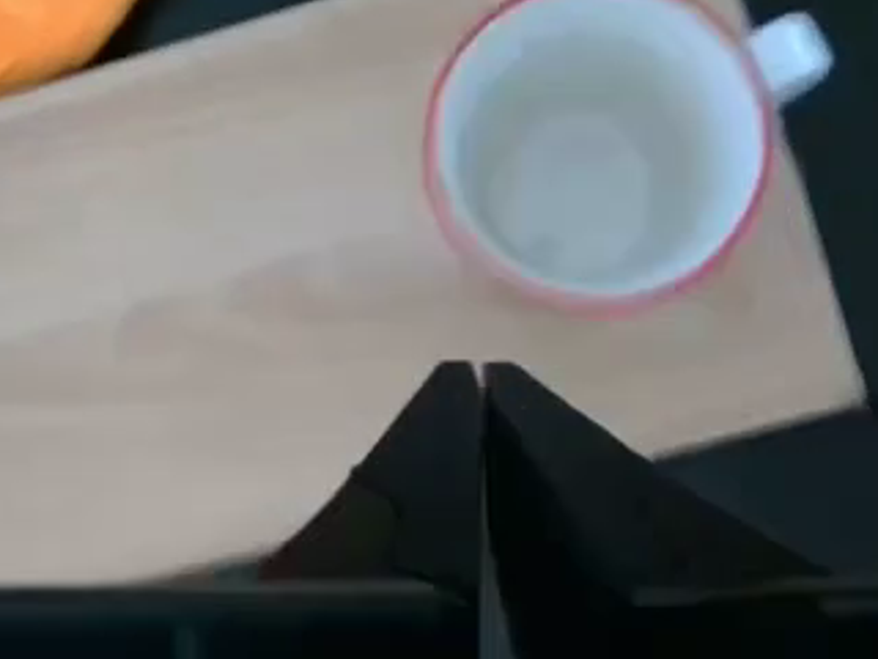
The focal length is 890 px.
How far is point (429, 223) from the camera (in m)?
0.333
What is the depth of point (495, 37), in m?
0.231
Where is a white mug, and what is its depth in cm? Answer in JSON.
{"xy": [574, 124], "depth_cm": 32.8}
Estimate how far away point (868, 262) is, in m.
0.358
